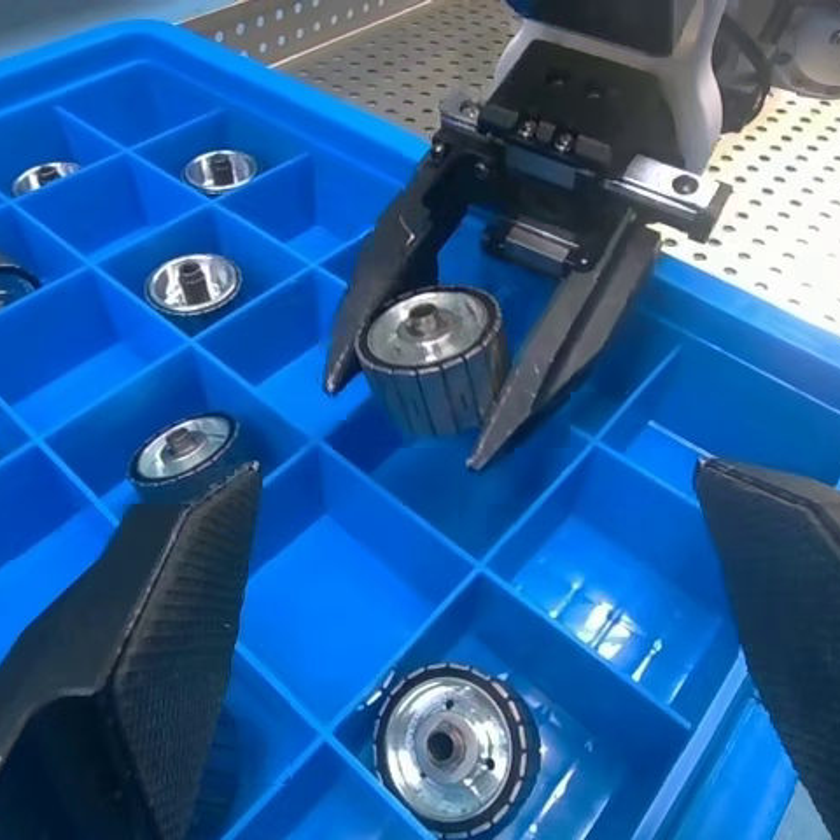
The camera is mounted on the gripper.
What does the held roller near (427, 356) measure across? 1.3 in
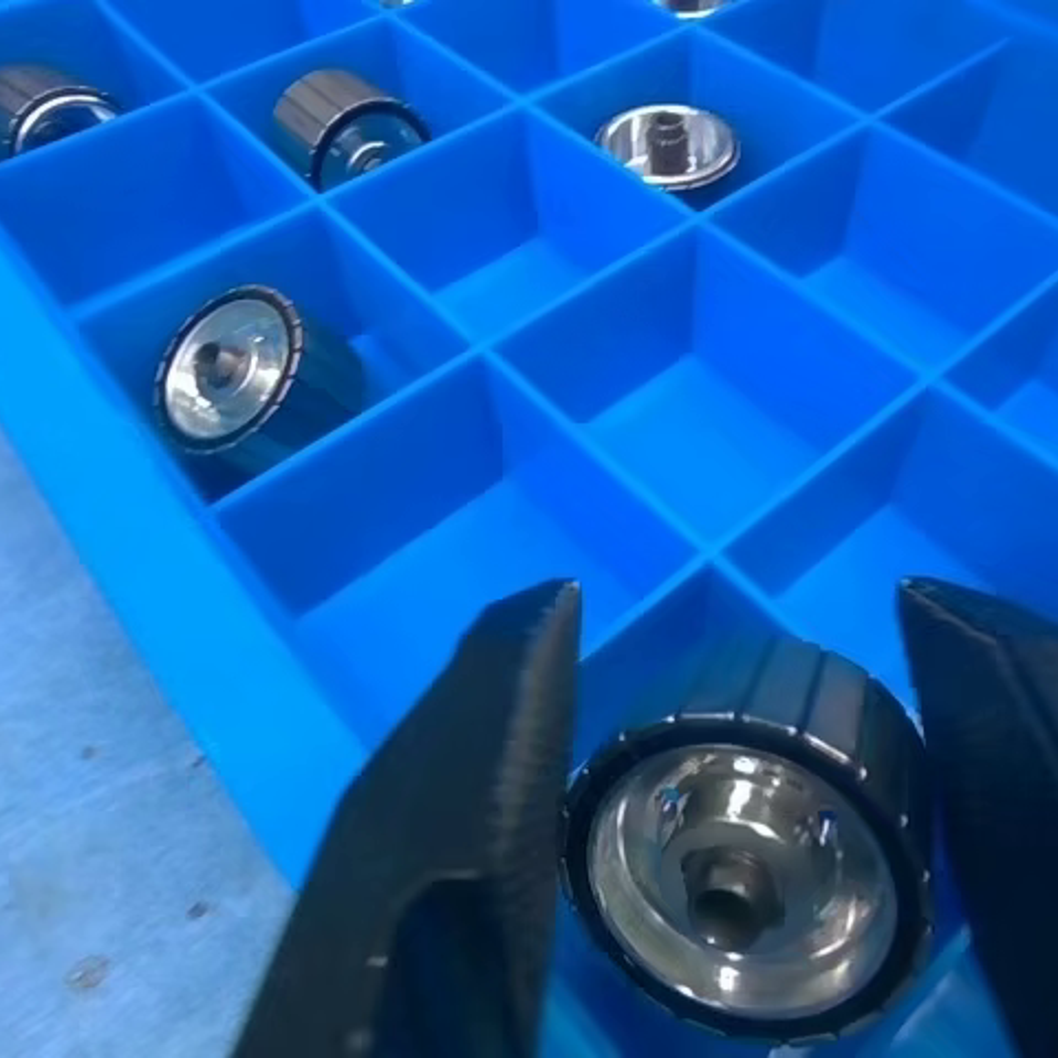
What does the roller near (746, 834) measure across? 1.5 in
